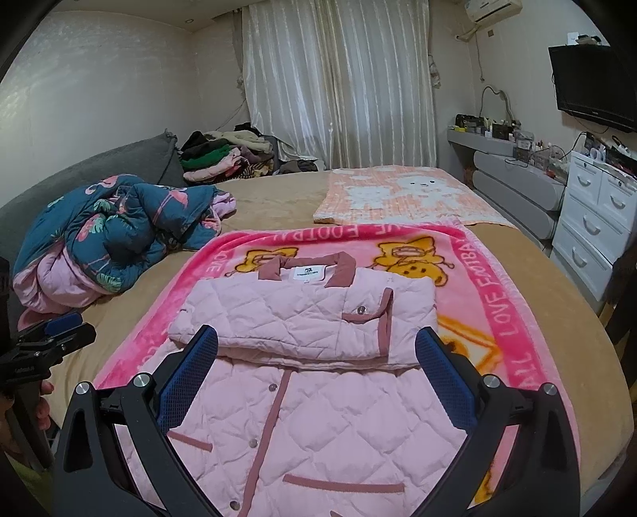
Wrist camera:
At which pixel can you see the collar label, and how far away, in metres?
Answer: [307, 273], 0.60 metres
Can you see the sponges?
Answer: no
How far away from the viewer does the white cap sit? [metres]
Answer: no white cap in view
